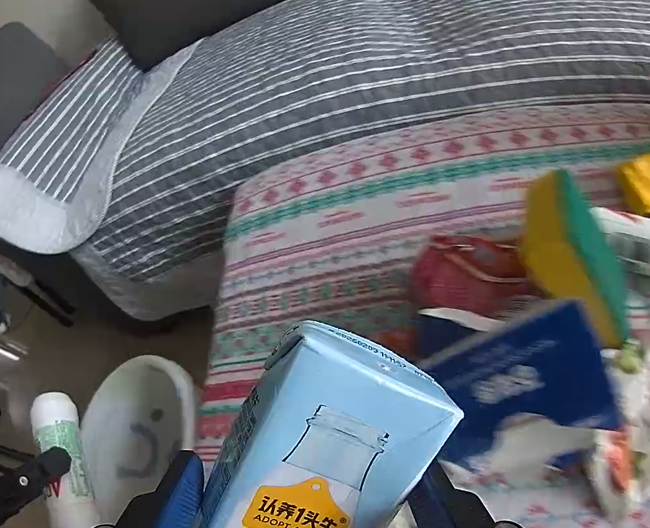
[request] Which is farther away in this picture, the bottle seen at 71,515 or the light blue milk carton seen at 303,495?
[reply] bottle
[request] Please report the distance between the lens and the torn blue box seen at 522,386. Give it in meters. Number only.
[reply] 0.142
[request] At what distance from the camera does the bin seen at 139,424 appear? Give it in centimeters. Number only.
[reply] 40.1
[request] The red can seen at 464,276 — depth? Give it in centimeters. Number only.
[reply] 21.6
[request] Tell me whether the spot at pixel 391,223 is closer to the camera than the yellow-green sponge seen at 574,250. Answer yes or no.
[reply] No.
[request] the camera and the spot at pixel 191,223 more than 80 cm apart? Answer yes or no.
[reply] No.
